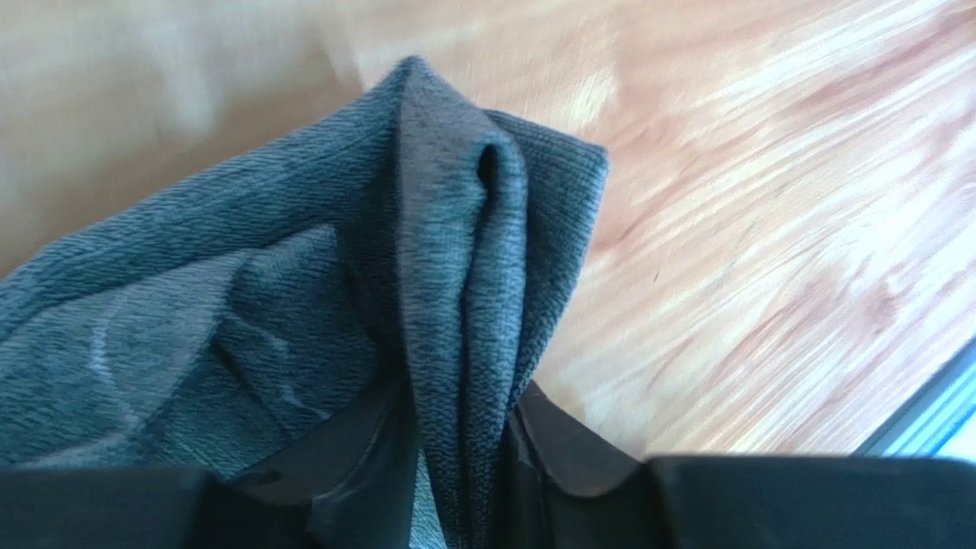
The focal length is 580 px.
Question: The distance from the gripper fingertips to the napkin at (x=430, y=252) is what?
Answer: approximately 52mm

